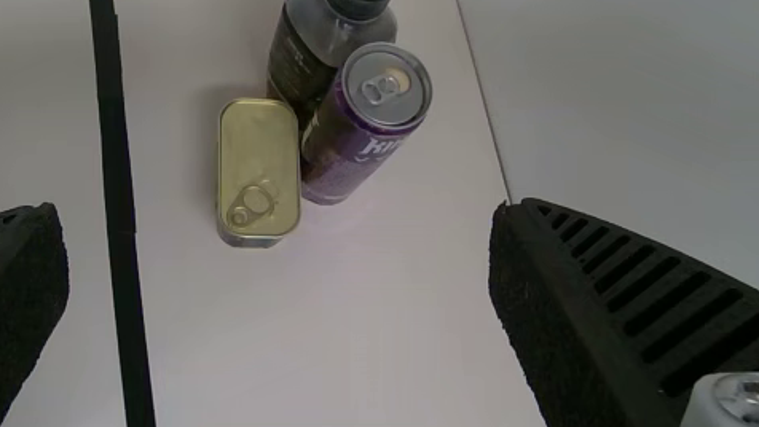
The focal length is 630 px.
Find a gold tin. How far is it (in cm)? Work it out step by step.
Position in the image: (260, 152)
Opposite edges: (219, 173), (298, 173)
Size in the image = 298 - 219 = 79 px
Actual size ≈ 5.5 cm
Distance from the camera = focal length * actual size / size in the image = 630 * 5.5 / 79 = 43.9 cm
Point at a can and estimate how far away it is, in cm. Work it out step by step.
Position in the image: (377, 101)
Opposite edges: (322, 104), (395, 148)
Size in the image = sqrt((395 - 322)^2 + (148 - 104)^2) = 85 px
Actual size ≈ 5.1 cm
Distance from the camera = focal length * actual size / size in the image = 630 * 5.1 / 85 = 37.8 cm
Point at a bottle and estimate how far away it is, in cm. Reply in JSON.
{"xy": [338, 13], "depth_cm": 36.9}
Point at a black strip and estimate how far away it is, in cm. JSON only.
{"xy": [118, 188], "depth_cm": 45.2}
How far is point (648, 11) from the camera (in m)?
0.378
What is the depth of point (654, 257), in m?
0.083
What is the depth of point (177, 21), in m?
0.506
